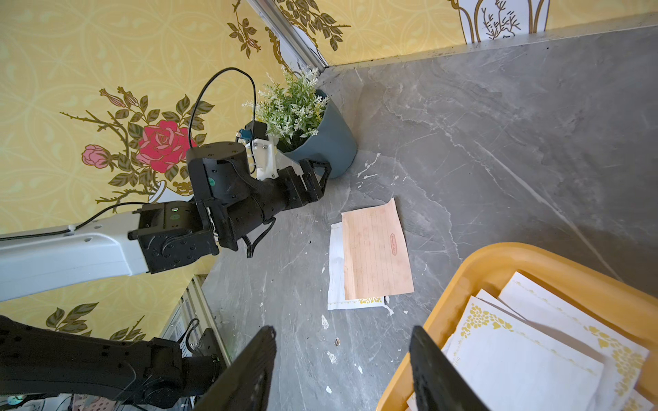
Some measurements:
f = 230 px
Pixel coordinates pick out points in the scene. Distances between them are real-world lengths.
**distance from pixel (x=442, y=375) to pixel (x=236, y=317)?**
Approximately 21.3 inches.

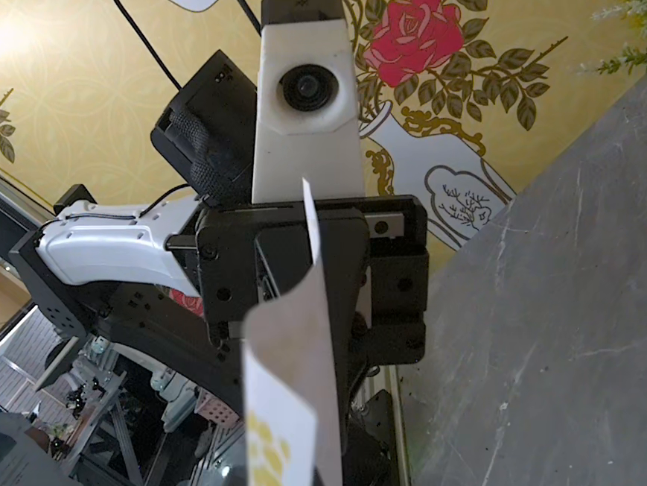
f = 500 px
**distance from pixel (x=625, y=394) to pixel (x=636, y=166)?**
Approximately 9.2 inches.

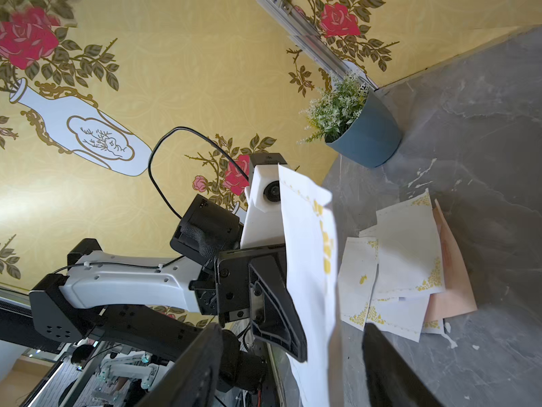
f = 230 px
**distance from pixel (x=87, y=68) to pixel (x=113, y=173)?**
Approximately 10.0 inches.

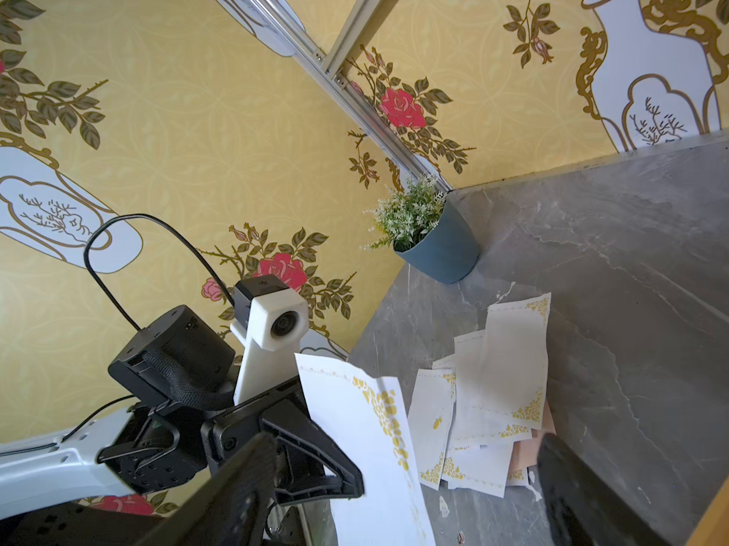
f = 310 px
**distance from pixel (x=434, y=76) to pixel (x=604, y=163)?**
Approximately 13.1 inches.

